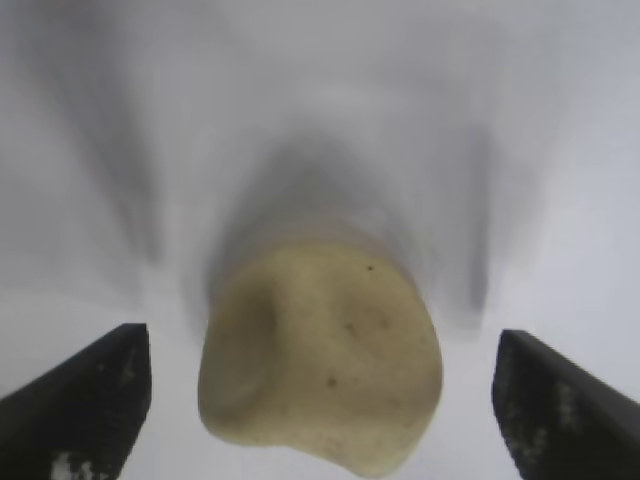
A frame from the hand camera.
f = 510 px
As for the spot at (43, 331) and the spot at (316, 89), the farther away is the spot at (43, 331).
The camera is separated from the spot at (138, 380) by 11 cm.
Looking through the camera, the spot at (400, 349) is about 11 cm away.
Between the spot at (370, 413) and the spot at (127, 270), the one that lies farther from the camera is the spot at (127, 270).
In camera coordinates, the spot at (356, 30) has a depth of 11 cm.
